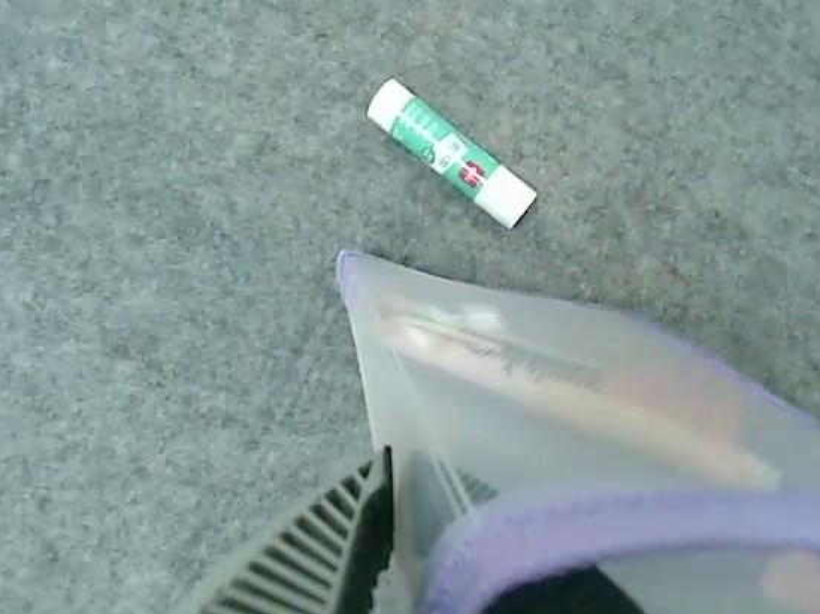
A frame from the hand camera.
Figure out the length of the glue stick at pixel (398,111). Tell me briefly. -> Roughly 3.2 in.
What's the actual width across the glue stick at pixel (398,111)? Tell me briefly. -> Looks like 0.7 in.
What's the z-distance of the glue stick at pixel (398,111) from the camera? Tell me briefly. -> The camera is 11.3 in from the glue stick at pixel (398,111).
